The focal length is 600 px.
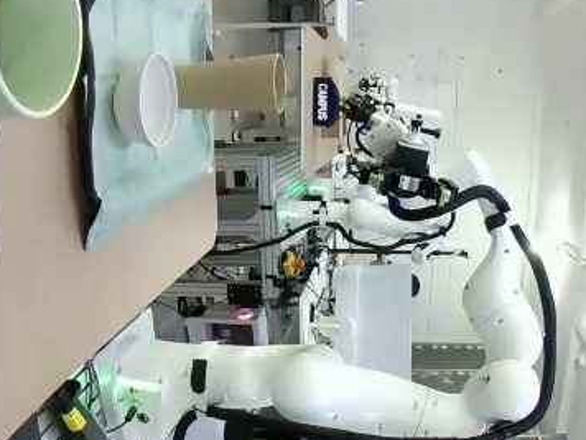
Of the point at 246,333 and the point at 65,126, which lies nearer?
the point at 65,126

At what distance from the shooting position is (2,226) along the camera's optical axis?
19.43 inches

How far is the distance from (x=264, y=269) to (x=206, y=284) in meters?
0.271

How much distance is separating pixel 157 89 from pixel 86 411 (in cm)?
46.3

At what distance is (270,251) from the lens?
8.008ft

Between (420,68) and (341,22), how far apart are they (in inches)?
75.12

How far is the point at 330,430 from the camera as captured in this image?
90.3 centimetres

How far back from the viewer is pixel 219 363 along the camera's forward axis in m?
0.967

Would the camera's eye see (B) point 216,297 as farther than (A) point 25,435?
Yes

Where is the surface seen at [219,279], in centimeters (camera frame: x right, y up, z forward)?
(-31.4, -24.6, 252.1)

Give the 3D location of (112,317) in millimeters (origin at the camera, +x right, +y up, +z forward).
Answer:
(-222, -113, 704)

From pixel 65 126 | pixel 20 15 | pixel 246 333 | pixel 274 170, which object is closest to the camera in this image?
pixel 20 15

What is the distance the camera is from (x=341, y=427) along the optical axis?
89.6 centimetres

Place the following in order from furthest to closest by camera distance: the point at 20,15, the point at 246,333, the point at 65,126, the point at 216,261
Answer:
the point at 246,333, the point at 216,261, the point at 65,126, the point at 20,15

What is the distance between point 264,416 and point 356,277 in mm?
1759

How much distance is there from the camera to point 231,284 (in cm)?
249.1

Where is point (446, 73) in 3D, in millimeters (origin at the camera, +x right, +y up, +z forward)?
(1334, 1328, 5105)

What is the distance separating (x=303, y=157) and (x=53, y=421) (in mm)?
1570

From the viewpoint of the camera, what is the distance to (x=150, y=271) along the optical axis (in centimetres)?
82.4

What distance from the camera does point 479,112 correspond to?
5.129 metres

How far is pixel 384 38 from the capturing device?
5.103 m

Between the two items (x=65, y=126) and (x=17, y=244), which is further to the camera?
(x=65, y=126)

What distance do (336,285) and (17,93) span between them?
7.870 feet
